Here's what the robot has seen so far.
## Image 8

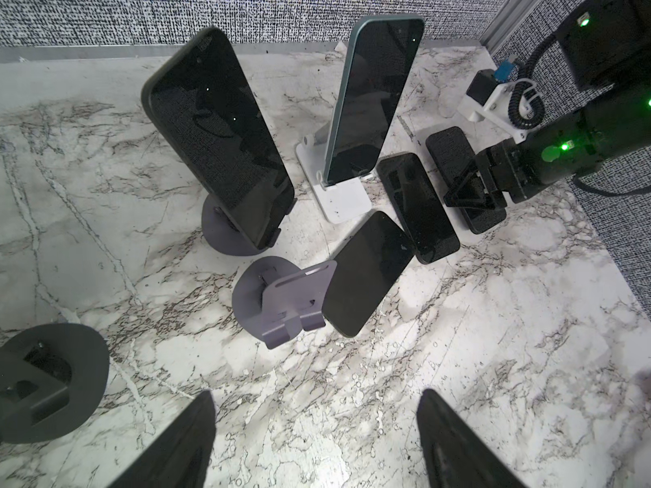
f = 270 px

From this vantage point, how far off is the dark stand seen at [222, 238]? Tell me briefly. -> Somewhere near 11.4 inches.
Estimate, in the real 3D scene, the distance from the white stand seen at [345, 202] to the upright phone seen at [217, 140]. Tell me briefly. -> I'd say 7.6 inches.
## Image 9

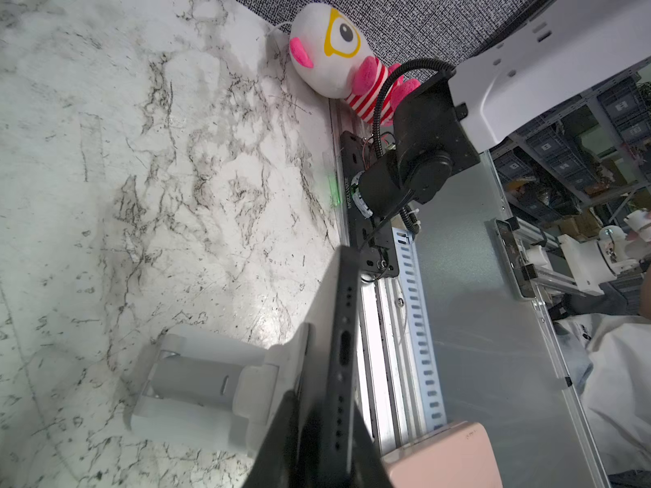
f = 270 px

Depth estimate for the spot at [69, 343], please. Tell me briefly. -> Looks like 6.2 inches.
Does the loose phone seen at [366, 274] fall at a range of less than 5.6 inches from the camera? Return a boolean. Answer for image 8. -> false
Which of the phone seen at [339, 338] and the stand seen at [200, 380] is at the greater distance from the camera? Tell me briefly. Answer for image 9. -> the stand
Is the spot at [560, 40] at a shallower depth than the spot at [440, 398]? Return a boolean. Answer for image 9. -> true
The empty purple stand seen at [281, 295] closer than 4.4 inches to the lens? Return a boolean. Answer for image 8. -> false
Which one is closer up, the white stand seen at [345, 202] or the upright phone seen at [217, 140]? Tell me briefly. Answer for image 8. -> That's the upright phone.
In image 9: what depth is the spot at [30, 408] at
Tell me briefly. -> Roughly 5.5 inches.
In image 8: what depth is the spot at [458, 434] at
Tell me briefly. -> The camera is 2.9 inches from the spot at [458, 434].
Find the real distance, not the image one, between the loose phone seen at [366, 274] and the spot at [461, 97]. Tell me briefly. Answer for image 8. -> That's roughly 15.0 inches.
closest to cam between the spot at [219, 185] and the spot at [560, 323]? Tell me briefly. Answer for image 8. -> The spot at [219, 185] is nearer the lens.
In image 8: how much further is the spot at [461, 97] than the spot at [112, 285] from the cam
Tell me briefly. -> The gap is 10.0 inches.
